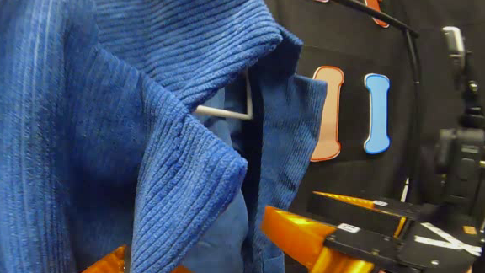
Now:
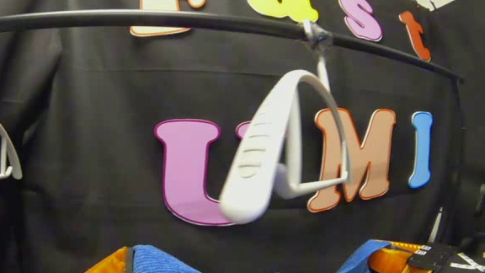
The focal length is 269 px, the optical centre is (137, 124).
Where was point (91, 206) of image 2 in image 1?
hidden
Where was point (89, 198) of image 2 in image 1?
hidden
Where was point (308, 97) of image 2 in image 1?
hidden
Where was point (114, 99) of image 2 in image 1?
hidden
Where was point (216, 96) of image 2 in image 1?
hidden
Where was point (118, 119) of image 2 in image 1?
hidden
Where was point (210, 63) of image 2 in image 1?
hidden
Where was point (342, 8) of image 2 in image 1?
out of view
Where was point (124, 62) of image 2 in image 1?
hidden
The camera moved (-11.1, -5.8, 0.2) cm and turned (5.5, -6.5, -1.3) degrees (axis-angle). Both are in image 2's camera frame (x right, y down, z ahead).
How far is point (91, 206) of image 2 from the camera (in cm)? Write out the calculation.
Same point in image 1: hidden, so can't triangulate
Estimated depth ~ 59.9 cm
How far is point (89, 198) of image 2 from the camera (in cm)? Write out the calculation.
Same point in image 1: hidden, so can't triangulate
Estimated depth ~ 60.2 cm
